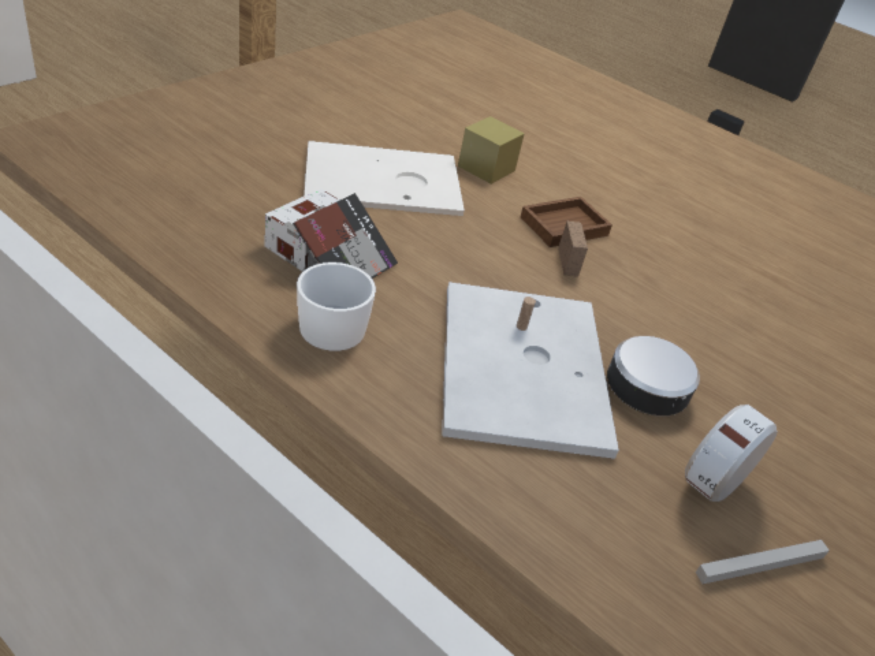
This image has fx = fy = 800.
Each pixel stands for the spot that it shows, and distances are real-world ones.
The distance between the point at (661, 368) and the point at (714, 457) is 5.3 inches.
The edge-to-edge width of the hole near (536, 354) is 1.1 inches.
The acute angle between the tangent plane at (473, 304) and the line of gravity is 90 degrees.
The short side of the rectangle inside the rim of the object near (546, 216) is 2.3 inches.
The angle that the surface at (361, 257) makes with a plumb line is 52 degrees.
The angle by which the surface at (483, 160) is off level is 90 degrees.
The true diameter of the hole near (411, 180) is 1.7 inches.
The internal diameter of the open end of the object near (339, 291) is 2.7 inches.
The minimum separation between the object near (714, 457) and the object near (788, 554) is 2.0 inches.
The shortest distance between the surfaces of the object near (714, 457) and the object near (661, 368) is 2.0 inches.
